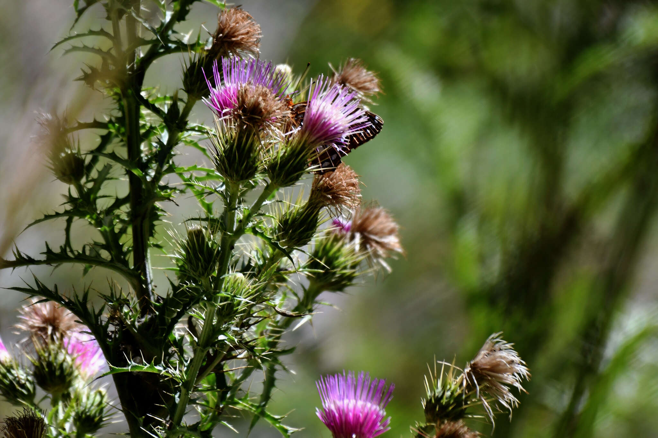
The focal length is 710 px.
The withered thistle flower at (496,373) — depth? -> Around 0.261 m.
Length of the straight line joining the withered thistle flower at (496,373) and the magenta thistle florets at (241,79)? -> Around 0.140 m.
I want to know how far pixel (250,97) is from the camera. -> Around 0.238 m.
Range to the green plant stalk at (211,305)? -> Around 0.233 m.
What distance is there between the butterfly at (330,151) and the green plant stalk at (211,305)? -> Around 0.073 m.
